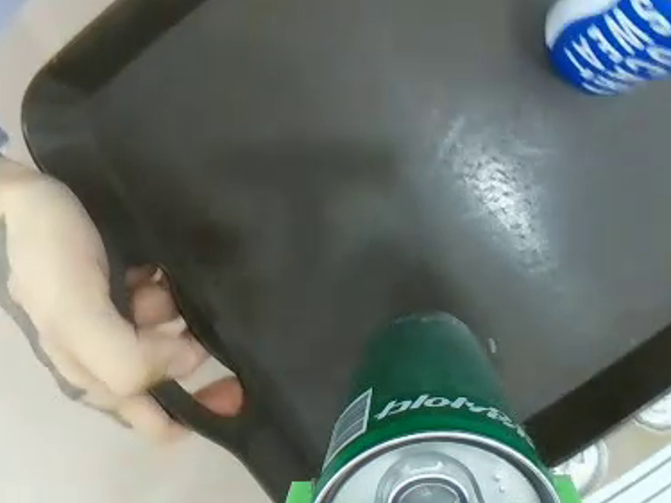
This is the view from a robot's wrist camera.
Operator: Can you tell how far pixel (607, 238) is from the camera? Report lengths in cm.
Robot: The distance between the lens and pixel (607, 238) is 28.4 cm.
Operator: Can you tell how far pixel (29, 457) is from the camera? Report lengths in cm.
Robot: The distance between the lens and pixel (29, 457) is 52.2 cm.
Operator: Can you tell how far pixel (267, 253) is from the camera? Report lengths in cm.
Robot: The distance between the lens and pixel (267, 253) is 30.2 cm.
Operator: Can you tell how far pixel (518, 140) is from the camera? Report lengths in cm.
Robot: The distance between the lens and pixel (518, 140) is 28.2 cm.
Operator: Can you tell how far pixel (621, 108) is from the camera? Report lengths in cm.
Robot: The distance between the lens and pixel (621, 108) is 27.4 cm.
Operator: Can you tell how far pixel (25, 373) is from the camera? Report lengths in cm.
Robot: The distance between the lens and pixel (25, 373) is 51.0 cm.
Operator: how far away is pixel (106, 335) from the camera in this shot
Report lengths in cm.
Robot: The camera depth at pixel (106, 335) is 21.6 cm.
